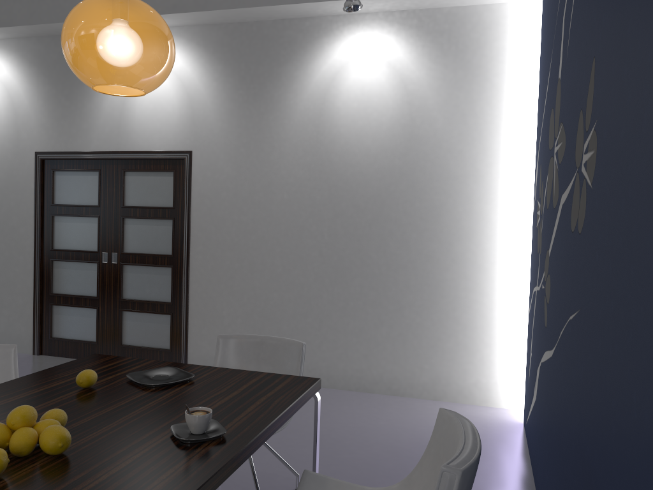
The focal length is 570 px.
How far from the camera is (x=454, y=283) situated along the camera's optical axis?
460 centimetres

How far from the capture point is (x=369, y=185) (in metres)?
4.77

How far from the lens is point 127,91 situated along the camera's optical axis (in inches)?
79.3

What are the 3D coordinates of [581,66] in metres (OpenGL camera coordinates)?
(0.95, 0.67, -2.11)

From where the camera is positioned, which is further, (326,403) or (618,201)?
(326,403)

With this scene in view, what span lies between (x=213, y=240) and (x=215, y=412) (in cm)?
338

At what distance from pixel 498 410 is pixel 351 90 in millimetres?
2869

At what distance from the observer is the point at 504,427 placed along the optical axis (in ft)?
13.4

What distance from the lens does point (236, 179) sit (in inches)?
201

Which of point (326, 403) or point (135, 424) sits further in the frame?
point (326, 403)

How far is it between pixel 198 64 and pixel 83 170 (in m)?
1.57

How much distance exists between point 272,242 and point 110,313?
1.85 metres

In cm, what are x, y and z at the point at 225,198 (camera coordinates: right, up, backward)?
(-92, 43, -513)

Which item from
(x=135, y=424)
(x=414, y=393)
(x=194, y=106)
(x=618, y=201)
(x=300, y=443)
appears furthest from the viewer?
(x=194, y=106)

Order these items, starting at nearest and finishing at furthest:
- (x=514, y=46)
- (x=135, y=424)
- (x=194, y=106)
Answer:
(x=135, y=424), (x=514, y=46), (x=194, y=106)

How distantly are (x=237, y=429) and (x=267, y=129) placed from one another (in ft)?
11.9

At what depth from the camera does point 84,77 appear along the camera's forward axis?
181cm

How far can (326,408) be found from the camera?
172 inches

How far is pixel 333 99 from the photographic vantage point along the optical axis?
15.8 feet

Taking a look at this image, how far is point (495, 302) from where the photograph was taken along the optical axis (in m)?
4.51

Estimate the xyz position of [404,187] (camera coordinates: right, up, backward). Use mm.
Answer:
(647, 478, -4685)

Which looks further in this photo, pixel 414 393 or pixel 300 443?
pixel 414 393

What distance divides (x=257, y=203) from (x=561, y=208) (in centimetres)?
302
